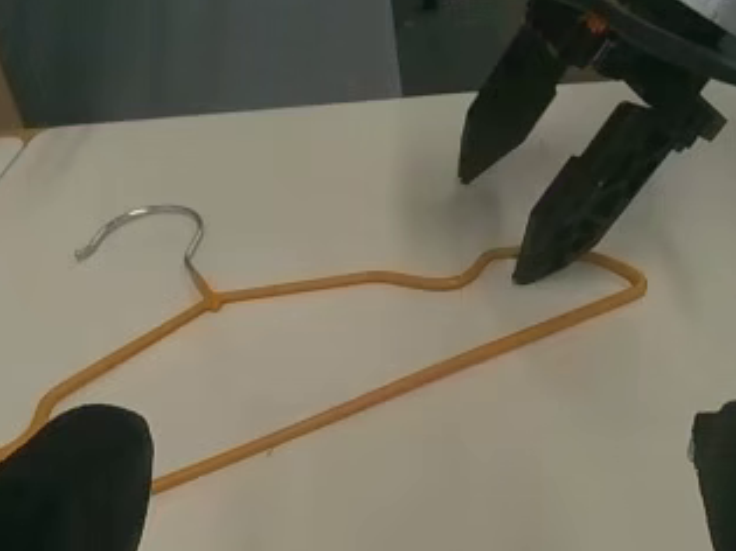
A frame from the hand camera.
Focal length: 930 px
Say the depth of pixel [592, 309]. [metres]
0.314

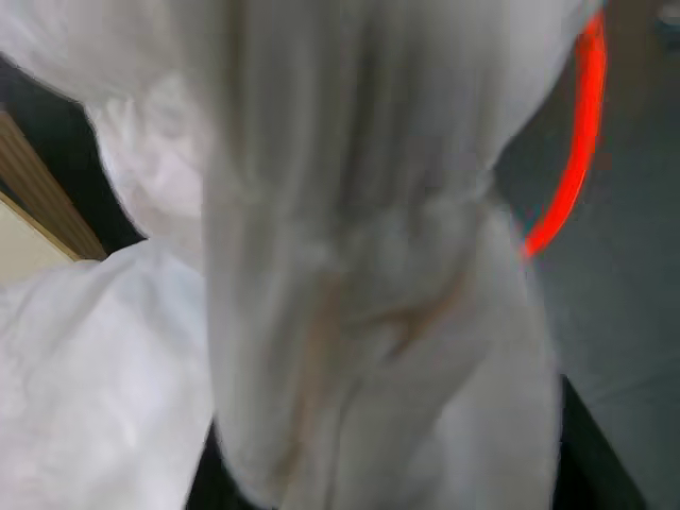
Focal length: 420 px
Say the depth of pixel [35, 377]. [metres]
0.165

